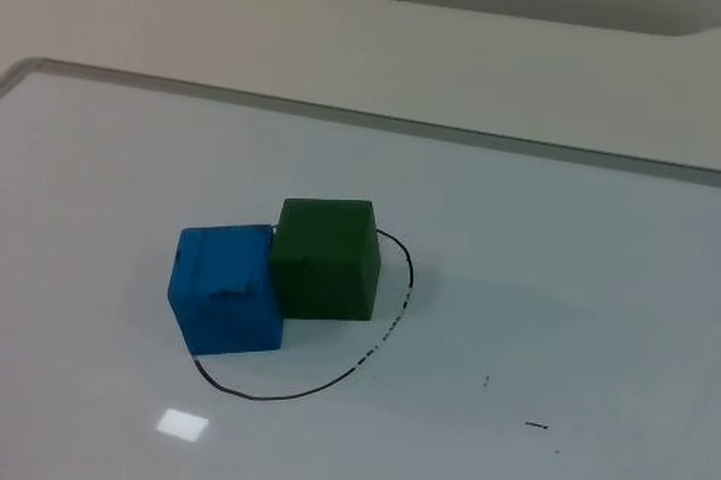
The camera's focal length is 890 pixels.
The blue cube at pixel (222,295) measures 5.1 cm across.
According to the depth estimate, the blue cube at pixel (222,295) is 45.2 cm from the camera.
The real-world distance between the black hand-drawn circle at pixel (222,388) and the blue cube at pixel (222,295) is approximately 5.4 cm.
